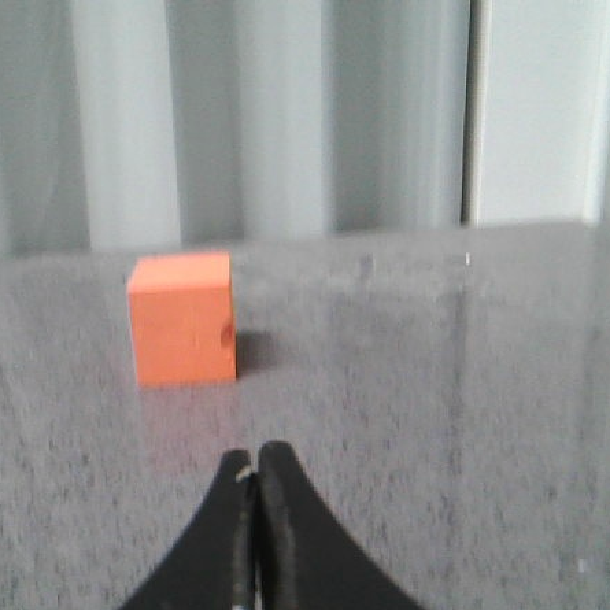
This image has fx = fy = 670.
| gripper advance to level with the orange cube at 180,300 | 10.8 inches |
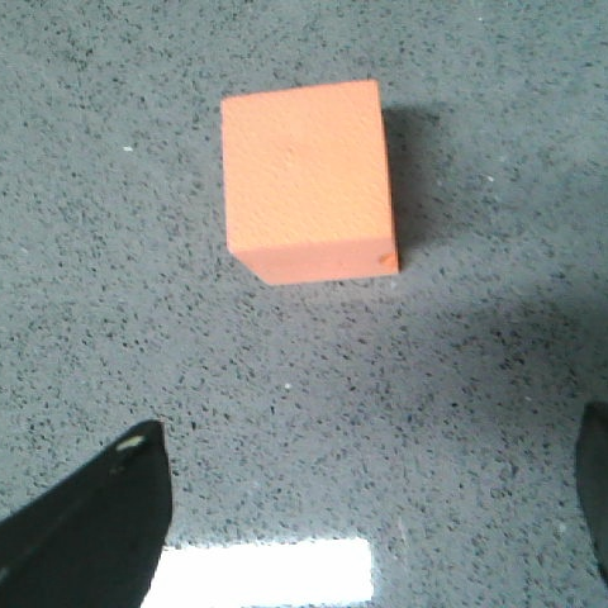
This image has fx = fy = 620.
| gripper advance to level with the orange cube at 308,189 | 5.0 inches |
